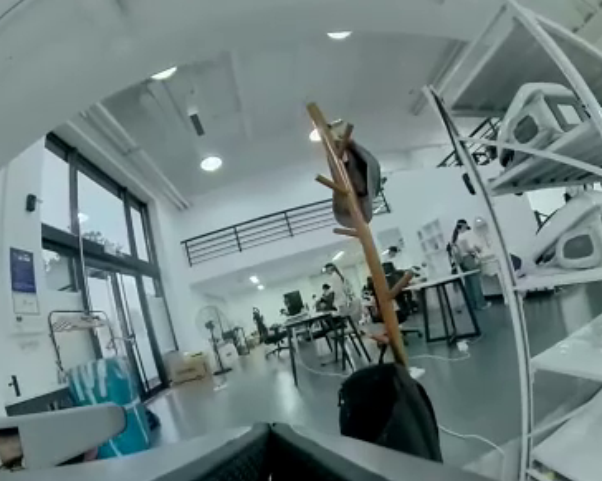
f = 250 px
pixel (288, 265) z-depth:
6.2 meters
distance between pixel (229, 219) and pixel (315, 387):
5.0 meters
pixel (171, 157) to pixel (288, 265) dist:
3.8 meters
estimated 3D distance, pixel (113, 180) to pixel (305, 189):
4.5 meters
